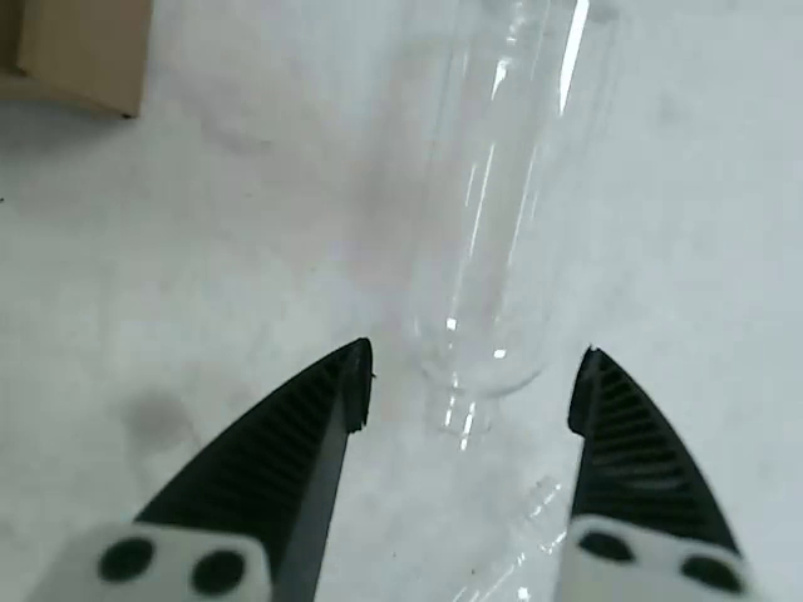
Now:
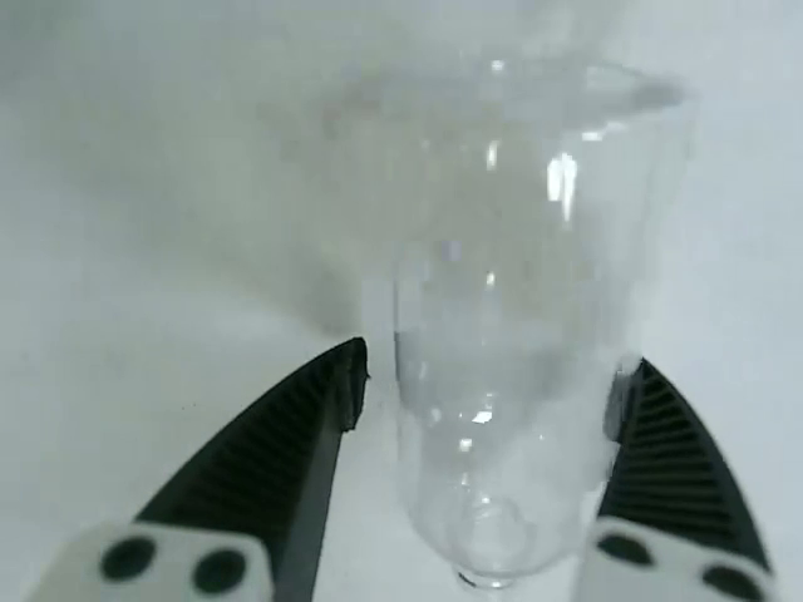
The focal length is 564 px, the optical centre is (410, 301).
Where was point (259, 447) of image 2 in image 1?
on the gripper
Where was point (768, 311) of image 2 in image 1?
out of view
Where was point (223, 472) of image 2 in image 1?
on the gripper
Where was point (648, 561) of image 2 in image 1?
on the gripper
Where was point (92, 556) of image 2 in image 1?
on the gripper
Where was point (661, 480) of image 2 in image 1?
on the gripper
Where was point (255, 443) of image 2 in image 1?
on the gripper
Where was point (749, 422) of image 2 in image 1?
out of view
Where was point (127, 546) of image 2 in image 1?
on the gripper
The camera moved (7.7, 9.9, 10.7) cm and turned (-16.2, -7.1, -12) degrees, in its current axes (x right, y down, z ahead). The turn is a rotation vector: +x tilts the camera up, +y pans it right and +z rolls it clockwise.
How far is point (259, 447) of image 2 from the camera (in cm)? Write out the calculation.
Match in image 1: it moves with the camera, so can't triangulate
Estimated depth ≈ 9.7 cm
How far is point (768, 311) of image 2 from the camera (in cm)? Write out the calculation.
Match in image 1: out of view, so can't triangulate
Estimated depth ≈ 13.1 cm
